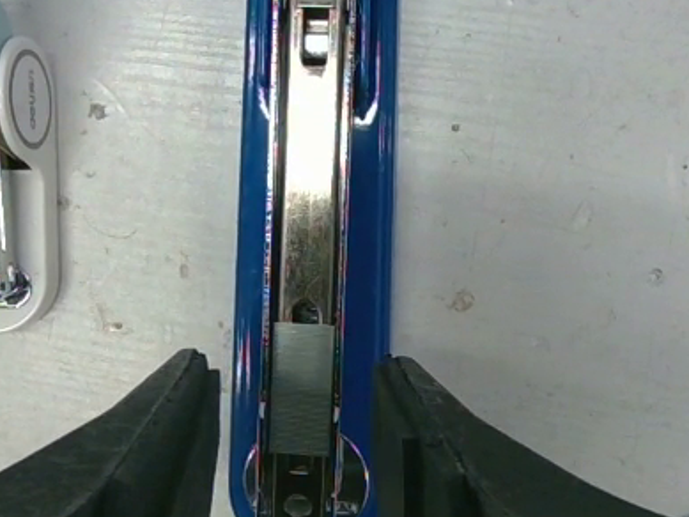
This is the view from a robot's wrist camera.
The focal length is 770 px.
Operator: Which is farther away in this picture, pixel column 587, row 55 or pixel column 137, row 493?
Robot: pixel column 587, row 55
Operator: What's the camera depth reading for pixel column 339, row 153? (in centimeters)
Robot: 14.6 cm
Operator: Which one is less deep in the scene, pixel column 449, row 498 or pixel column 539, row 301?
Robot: pixel column 449, row 498
